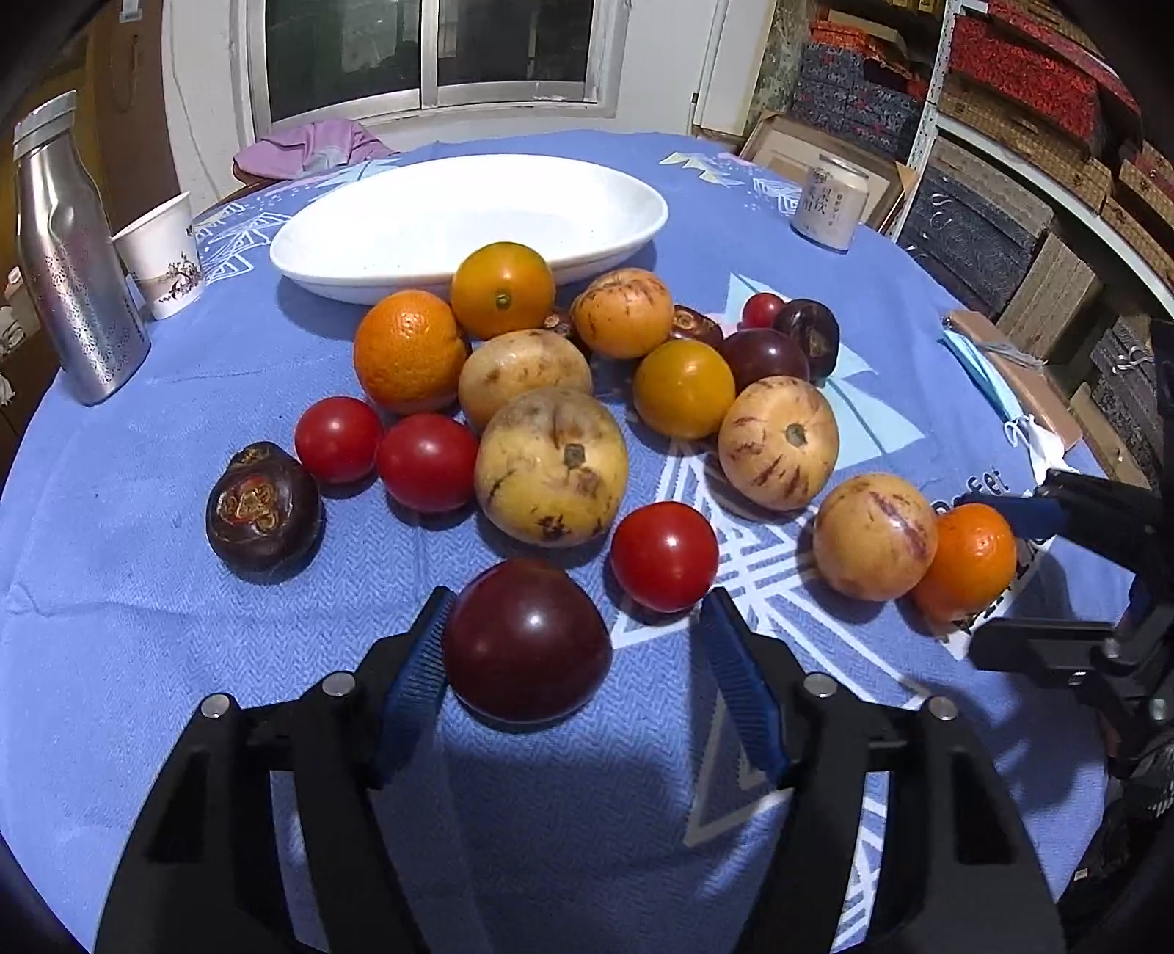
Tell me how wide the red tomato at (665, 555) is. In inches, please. That'd be about 1.2 in.
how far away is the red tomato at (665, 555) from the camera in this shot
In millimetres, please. The camera is 115 mm from the red tomato at (665, 555).
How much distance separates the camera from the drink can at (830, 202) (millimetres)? 312 mm or so.
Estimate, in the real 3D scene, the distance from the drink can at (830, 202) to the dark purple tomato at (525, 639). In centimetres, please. I get 44.3 cm.
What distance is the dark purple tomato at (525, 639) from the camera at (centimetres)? Looks like 8.6 cm.
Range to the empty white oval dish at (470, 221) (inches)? Approximately 10.8 in.
